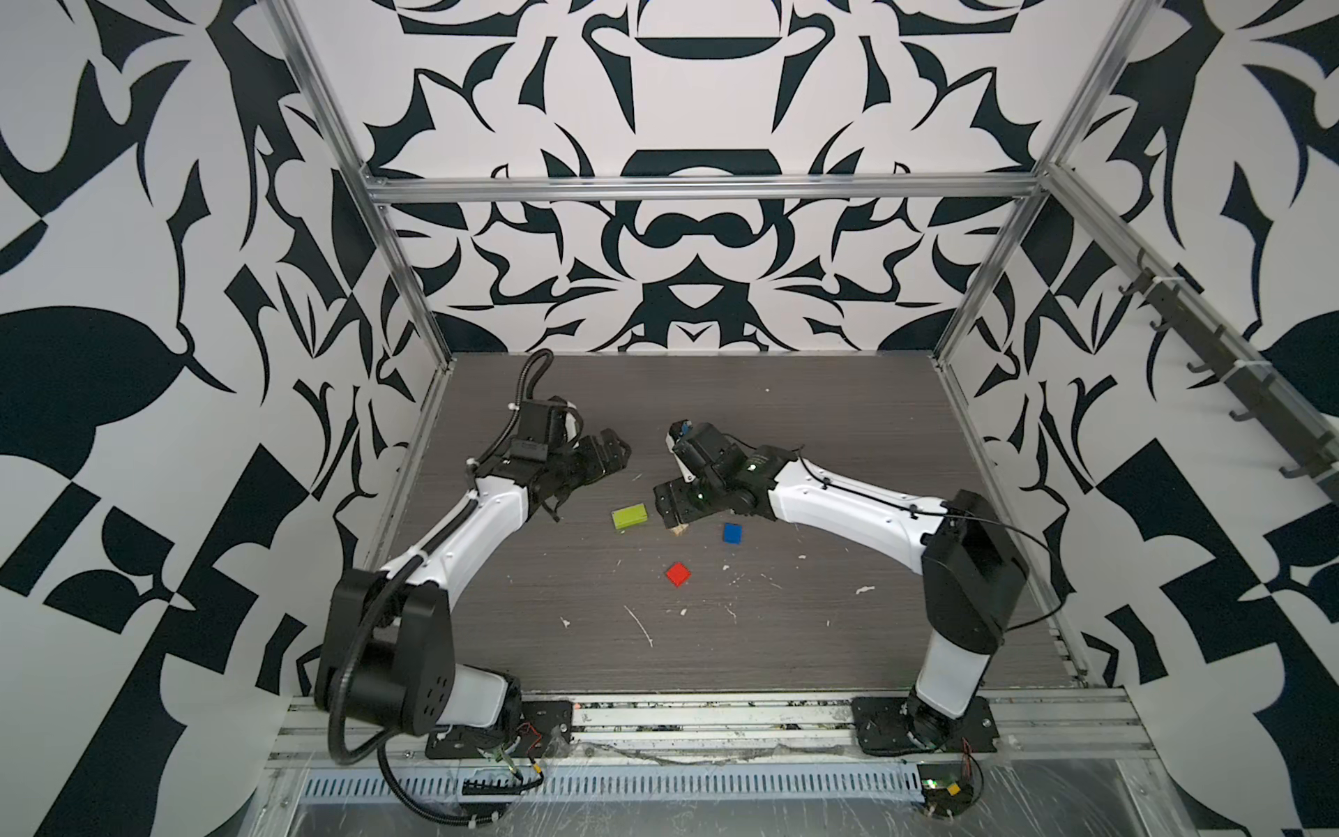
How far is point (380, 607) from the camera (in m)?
0.413
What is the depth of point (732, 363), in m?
1.261
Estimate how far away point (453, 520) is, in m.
0.531
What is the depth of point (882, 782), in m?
0.715
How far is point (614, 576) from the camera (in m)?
0.905
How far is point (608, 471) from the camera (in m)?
0.791
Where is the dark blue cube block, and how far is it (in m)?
(735, 533), 0.949 m
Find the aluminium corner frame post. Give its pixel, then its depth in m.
(425, 311), 1.168 m
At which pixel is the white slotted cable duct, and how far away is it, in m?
(777, 780), 0.716 m
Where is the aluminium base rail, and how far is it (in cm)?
(620, 728), 76.5 cm
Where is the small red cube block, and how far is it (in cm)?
(678, 574), 89.6 cm
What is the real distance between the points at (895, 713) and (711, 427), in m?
0.503
